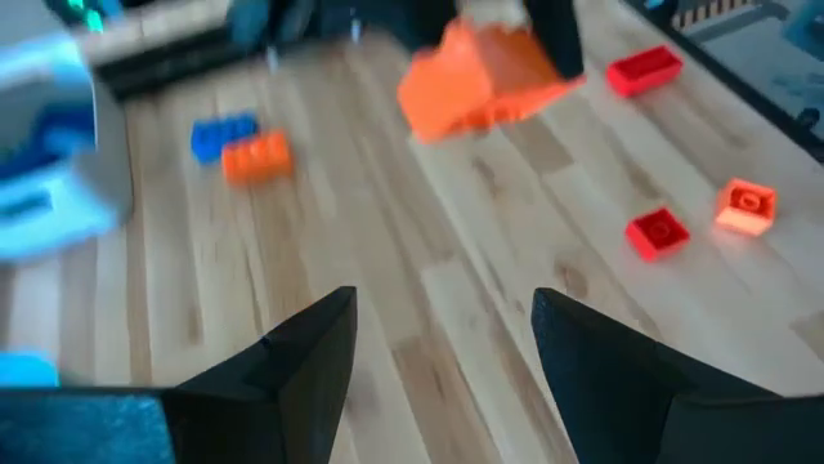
Is the small red block at (x=657, y=232) less than 20 inches from where the fingers end? Write 1 for yes and 0 for no.

1

How far away along the pointing direction is the orange rectangular plastic brick at (x=255, y=161) from the gripper fingertips?

The along-axis distance from the fingertips to the orange rectangular plastic brick at (x=255, y=161) works out to 11.6 inches.

The orange block at (x=744, y=214) sideways from the fingers: how far?

The side offset from the fingertips to the orange block at (x=744, y=214) works out to 9.4 inches right.

Work out how far the orange block at (x=744, y=214) is from the camera's viewpoint.

The depth of the orange block at (x=744, y=214) is 12.3 inches.

Left or right of the gripper: the orange rectangular plastic brick at (x=255, y=161)?

In the photo, the orange rectangular plastic brick at (x=255, y=161) is found to the left of the gripper.

